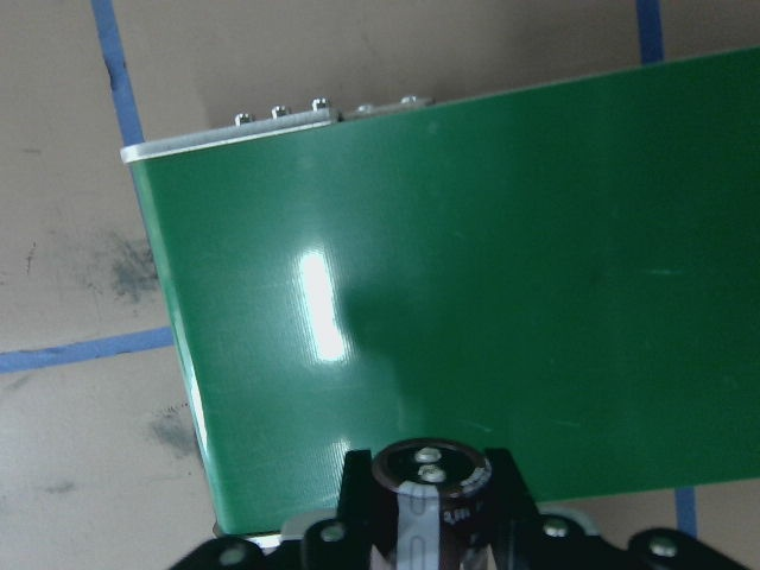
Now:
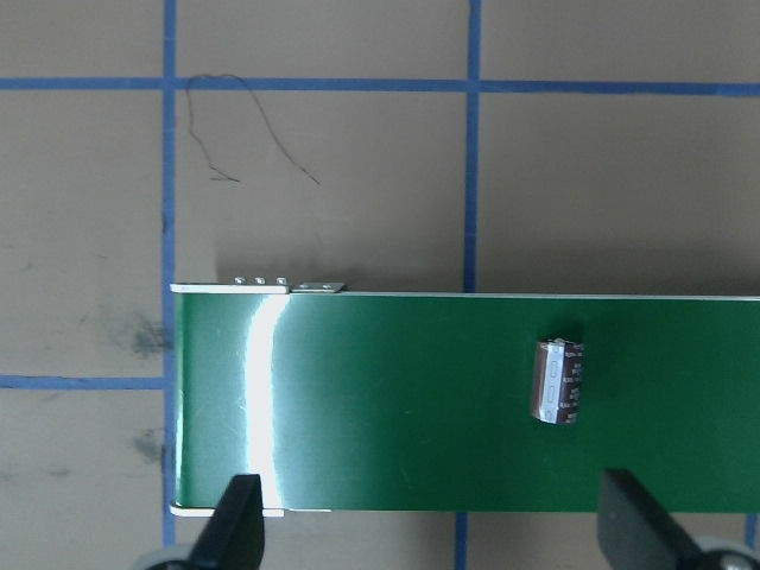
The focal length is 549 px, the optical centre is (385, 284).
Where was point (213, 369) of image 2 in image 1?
[231, 294]
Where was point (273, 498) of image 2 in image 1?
hidden
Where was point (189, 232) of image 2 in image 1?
[154, 79]
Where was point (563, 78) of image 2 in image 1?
out of view
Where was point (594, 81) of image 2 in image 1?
out of view
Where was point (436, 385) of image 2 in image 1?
[655, 250]
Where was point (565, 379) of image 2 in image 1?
out of view
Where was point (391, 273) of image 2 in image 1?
[509, 80]
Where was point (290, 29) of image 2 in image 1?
out of view
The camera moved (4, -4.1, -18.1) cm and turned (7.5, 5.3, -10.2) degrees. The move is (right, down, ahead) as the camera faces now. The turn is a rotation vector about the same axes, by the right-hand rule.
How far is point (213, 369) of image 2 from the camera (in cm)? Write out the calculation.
In image 1: (231, 294)
Lens distortion: small
Corrected for the turn = (231, 294) rotated by (-7.5, -5.3, 10.2) degrees = (168, 334)
Disparity in x = 168 − 213 = -45 px
Pixels from centre = 168 − 385 = -217 px
Depth = (focal length × move right − pixels from centre × move ahead) / disparity = (549 × 4 − (-217) × (-18.1)) / (-45) = (2196 − 3927.7) / (-45) = -1731.7 / (-45) = 38.5 cm
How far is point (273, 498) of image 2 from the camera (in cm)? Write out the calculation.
In image 1: hidden, so can't triangulate
Depth by eye ≈ 38.3 cm
